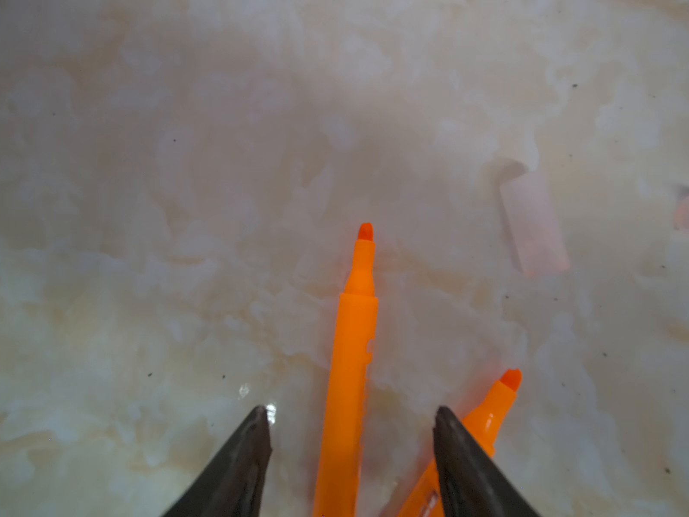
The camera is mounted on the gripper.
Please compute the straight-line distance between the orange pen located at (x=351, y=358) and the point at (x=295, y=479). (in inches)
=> 2.0
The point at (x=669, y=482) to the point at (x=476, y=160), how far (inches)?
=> 5.3
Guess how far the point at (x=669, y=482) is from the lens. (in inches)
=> 4.2
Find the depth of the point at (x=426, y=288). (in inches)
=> 4.6
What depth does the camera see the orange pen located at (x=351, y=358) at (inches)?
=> 4.0
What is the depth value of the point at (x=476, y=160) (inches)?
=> 4.7
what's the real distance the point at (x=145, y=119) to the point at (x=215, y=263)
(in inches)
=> 2.6
